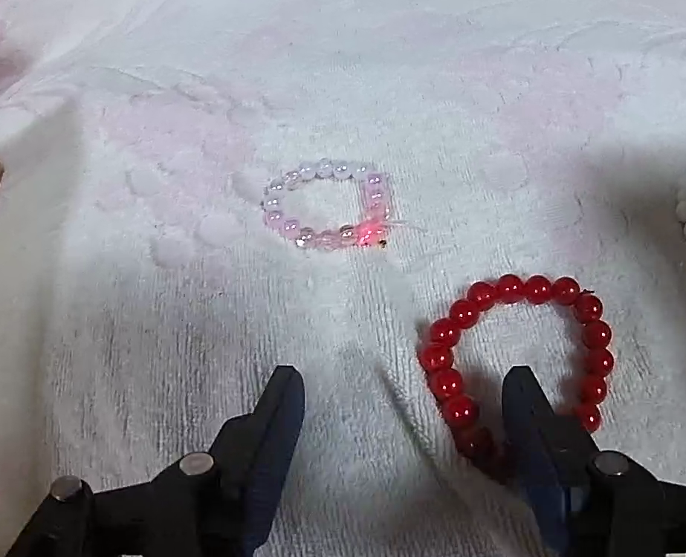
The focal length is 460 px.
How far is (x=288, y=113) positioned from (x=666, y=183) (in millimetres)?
170

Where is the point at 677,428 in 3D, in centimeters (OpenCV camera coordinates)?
(9.9, 4.8, 10.5)

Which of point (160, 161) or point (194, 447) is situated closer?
point (194, 447)

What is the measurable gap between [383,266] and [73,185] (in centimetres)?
15.2

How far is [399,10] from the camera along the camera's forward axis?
24.6cm

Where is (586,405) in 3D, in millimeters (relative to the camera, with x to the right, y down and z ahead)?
(69, 38, 114)

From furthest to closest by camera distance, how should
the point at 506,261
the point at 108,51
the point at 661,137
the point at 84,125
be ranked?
the point at 108,51 > the point at 84,125 > the point at 661,137 > the point at 506,261

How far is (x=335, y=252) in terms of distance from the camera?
15.7 centimetres

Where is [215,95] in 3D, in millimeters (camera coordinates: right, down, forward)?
(-66, -90, 210)

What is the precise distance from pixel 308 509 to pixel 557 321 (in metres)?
0.09

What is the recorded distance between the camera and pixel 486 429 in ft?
0.38

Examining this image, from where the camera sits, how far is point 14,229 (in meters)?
0.18

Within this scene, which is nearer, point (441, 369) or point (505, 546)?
point (505, 546)

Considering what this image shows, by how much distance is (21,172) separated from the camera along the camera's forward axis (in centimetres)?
20.1

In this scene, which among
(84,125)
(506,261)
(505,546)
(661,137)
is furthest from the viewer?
(84,125)

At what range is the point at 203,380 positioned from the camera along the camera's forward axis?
0.13 m

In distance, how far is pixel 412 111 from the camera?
0.19m

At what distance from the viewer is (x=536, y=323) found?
0.439 feet

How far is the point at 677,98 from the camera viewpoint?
0.18 m

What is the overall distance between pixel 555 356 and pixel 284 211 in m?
0.11

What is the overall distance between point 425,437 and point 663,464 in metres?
0.07

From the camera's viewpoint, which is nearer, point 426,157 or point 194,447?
point 194,447

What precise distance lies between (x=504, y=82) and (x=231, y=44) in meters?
0.16
